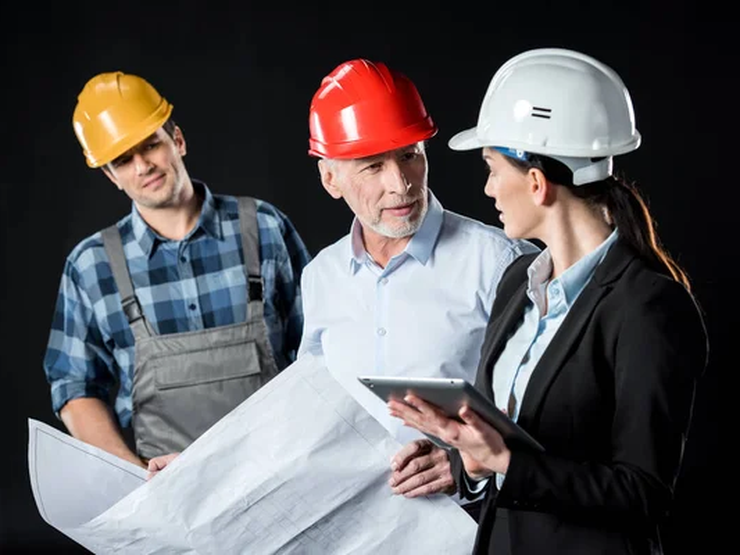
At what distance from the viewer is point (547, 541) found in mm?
1865

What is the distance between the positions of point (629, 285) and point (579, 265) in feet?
0.44

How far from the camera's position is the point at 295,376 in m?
1.98

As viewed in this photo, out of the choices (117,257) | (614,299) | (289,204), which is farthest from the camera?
(289,204)

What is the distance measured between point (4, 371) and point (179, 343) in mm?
2029

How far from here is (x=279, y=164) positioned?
4.75m

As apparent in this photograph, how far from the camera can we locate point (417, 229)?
8.47ft

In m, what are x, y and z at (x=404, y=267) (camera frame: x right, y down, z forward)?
(0.08, -0.02, 2.62)

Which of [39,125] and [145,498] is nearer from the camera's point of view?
[145,498]

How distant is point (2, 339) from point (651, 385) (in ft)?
12.6

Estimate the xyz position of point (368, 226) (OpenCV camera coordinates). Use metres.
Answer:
(0.00, -0.12, 2.64)

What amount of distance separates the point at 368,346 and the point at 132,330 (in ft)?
3.15

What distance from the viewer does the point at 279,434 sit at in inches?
78.9

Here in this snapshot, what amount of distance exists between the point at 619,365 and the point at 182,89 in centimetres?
334

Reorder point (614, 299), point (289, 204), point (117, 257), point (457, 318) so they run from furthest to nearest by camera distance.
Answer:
point (289, 204) → point (117, 257) → point (457, 318) → point (614, 299)

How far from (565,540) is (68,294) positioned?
1952mm

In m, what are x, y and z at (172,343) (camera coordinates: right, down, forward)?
(-0.57, 0.19, 3.25)

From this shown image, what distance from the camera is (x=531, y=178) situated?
1915 mm

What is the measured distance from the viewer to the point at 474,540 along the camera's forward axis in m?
2.02

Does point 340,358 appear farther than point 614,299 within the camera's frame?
Yes

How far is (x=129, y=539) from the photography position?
202cm

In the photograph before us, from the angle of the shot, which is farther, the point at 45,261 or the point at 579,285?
the point at 45,261

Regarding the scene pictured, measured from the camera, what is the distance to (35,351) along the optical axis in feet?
16.2
